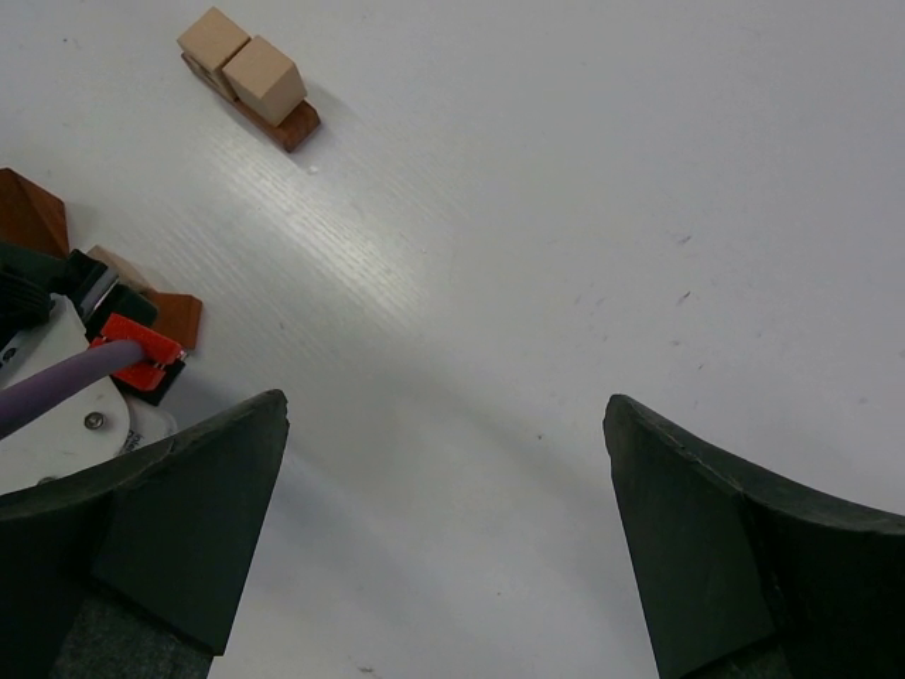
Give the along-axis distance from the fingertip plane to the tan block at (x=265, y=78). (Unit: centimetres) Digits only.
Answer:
22.1
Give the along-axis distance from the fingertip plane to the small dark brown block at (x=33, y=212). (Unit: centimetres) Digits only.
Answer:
16.9
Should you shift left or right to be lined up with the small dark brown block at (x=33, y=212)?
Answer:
left
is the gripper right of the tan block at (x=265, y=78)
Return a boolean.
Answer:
True
